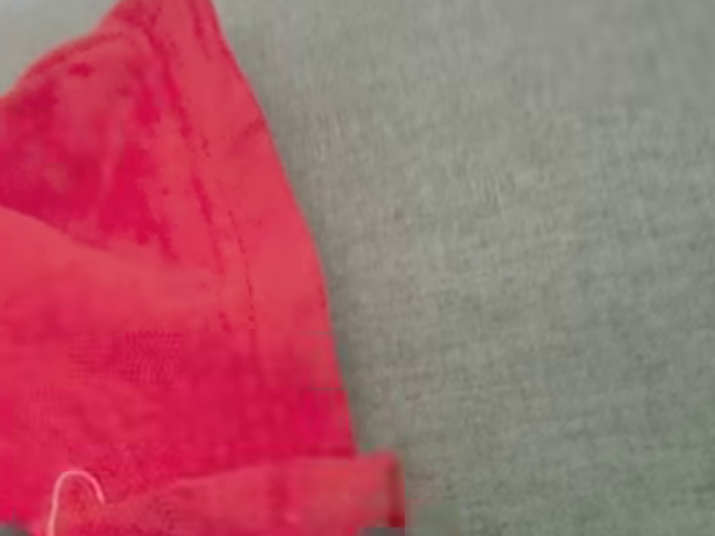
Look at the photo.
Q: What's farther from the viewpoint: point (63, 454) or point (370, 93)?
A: point (370, 93)
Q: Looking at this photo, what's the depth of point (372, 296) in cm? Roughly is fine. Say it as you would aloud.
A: eighteen centimetres
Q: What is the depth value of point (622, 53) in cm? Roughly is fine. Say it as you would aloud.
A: twenty centimetres
